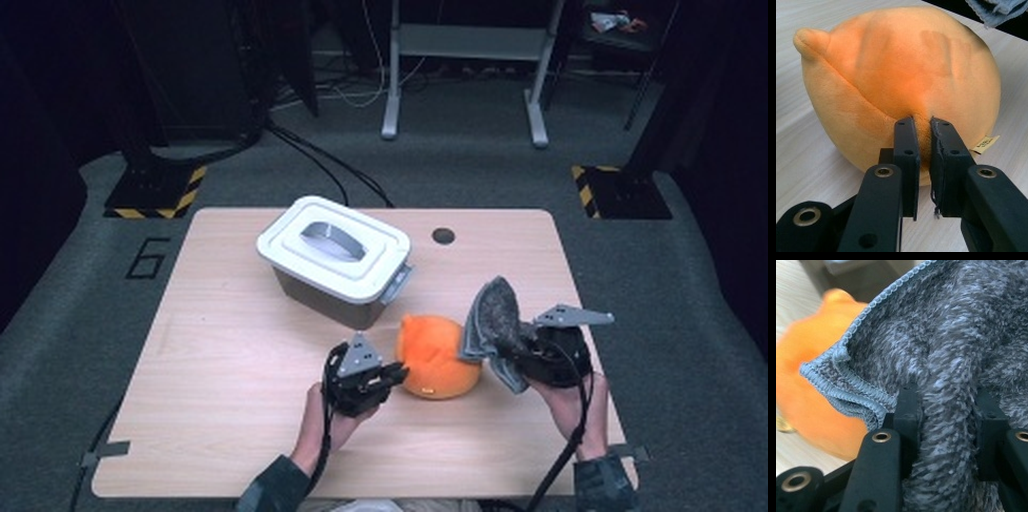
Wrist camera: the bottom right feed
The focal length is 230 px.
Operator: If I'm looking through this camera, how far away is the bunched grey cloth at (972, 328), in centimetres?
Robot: 9.1 centimetres.
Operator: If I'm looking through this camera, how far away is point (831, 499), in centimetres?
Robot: 6.3 centimetres.
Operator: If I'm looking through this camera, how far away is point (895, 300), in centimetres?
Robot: 11.2 centimetres.
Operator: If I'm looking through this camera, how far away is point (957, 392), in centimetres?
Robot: 8.1 centimetres.
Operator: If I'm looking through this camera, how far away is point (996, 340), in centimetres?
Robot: 10.3 centimetres.
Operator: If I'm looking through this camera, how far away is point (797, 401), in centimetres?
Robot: 17.0 centimetres.
